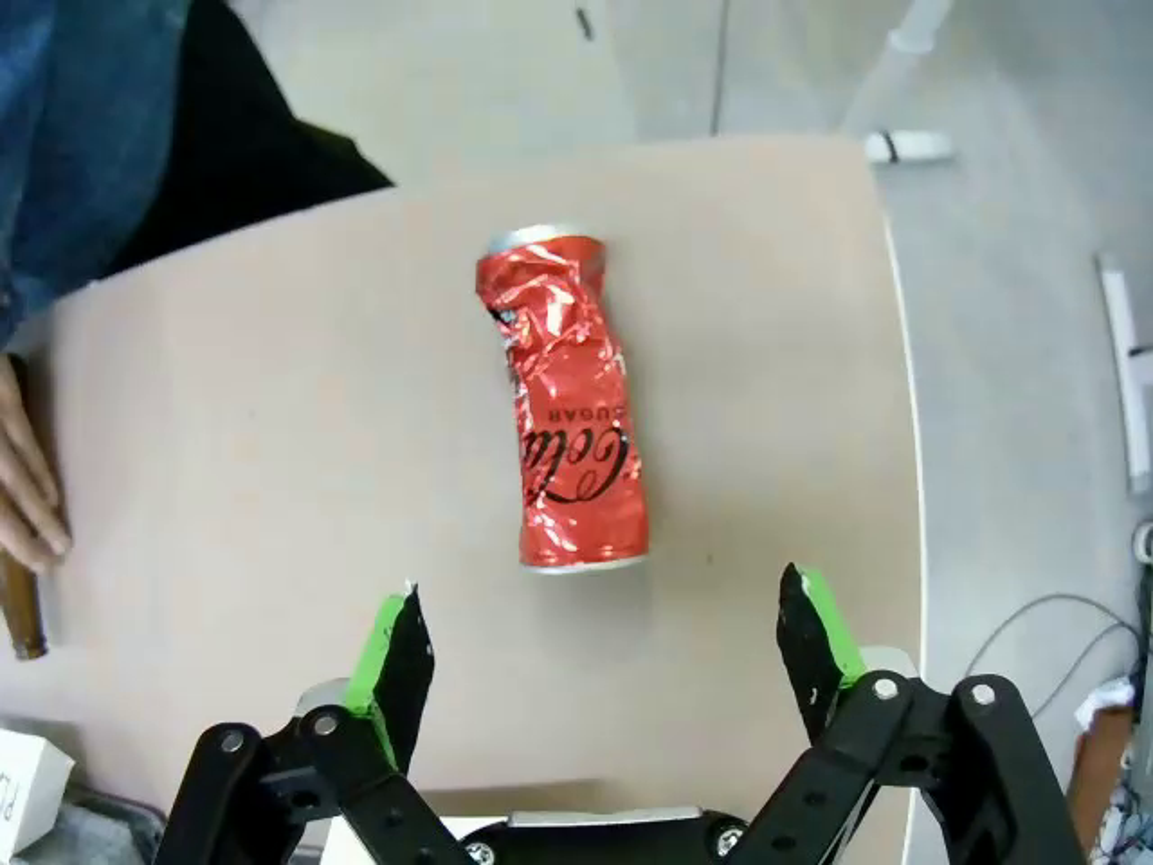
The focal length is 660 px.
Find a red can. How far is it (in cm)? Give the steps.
Position in the image: (537, 274)
Edge pixels: (535, 228), (590, 567)
Size in pixels = sqrt((590 - 535)^2 + (567 - 228)^2) = 343 px
Physical size: about 12.3 cm
Depth = focal length * physical size / size in pixels = 660 * 12.3 / 343 = 23.7 cm
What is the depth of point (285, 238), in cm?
29.3
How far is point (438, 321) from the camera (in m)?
0.283
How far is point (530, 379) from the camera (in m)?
0.237
